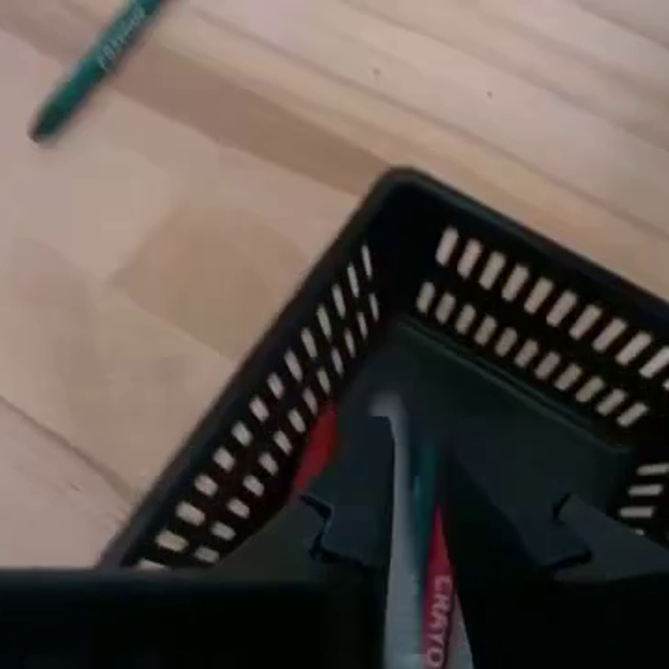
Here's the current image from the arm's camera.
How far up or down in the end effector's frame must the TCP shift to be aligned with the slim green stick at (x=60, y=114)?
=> 56 mm up
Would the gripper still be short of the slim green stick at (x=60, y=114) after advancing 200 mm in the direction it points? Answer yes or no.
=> No
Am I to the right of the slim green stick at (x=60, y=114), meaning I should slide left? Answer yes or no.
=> Yes
